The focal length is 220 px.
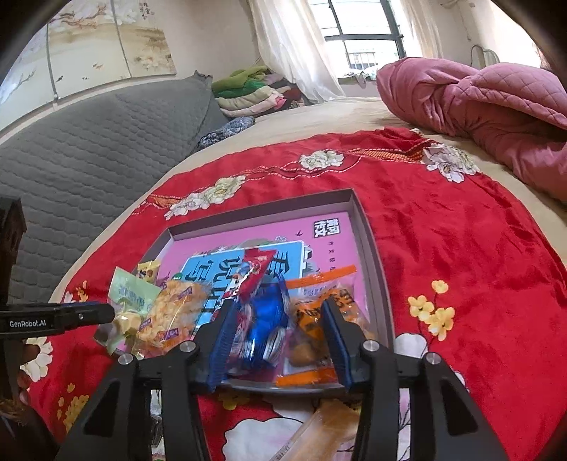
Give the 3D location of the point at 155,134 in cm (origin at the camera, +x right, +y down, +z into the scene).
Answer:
(-63.2, -57.1, 84.8)

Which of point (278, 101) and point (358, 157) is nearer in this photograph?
point (358, 157)

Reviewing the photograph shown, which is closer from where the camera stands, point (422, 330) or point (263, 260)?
point (422, 330)

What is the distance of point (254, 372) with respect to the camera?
0.115m

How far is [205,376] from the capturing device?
2.49 inches

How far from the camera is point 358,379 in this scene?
0.062 m

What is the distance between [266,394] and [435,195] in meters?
0.308

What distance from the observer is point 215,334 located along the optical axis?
0.085 metres

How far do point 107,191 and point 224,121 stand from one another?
1.242 metres

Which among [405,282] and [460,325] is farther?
[405,282]

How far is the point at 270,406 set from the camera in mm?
121

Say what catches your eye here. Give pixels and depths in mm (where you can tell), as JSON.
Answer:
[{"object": "grey padded backrest", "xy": [89, 149]}, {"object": "orange pack", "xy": [316, 309]}, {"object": "blue cookie pack", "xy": [266, 316], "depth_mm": 126}, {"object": "orange-brown pack", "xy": [330, 422], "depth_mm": 94}, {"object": "tray", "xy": [369, 248], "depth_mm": 184}]

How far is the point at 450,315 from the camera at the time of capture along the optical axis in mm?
125

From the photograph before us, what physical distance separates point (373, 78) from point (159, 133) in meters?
2.480

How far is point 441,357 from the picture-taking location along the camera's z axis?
2.39 inches

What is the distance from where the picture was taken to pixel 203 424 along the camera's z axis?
11.5 centimetres

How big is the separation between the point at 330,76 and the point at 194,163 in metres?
2.078

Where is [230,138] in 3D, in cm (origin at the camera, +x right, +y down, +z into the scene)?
(-27.3, -58.9, 104.3)
